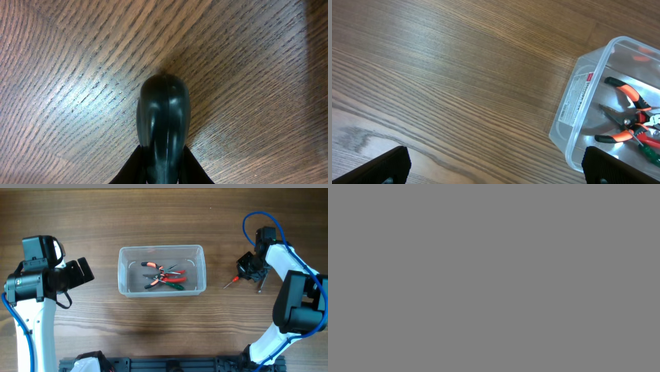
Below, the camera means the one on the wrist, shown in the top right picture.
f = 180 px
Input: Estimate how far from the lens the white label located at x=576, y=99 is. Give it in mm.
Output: 259 mm.
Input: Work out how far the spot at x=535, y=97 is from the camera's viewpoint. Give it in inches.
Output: 12.8 in.
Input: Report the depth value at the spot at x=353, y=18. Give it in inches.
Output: 11.7 in.
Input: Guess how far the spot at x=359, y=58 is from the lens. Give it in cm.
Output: 30.0 cm.
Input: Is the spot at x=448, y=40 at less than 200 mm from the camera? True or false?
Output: False.
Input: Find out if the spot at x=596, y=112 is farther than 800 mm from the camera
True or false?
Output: False.
